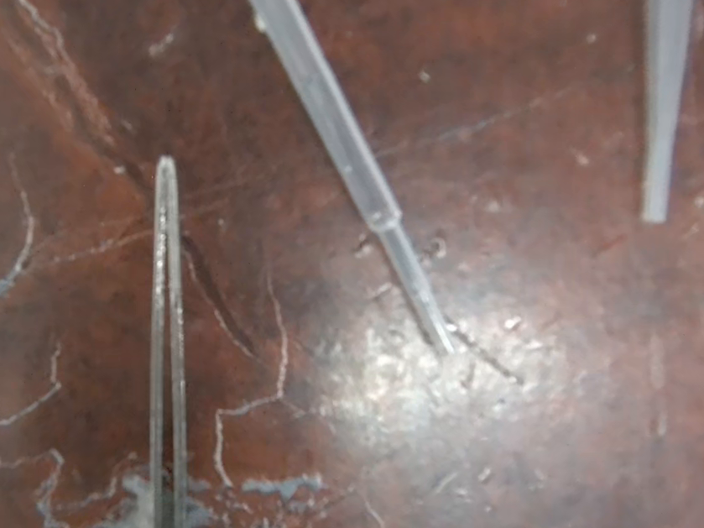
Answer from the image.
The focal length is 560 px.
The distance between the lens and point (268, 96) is 3 inches.
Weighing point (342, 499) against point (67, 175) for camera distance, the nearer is point (67, 175).
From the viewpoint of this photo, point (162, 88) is 3 inches away.
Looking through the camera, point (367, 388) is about 4 inches away.
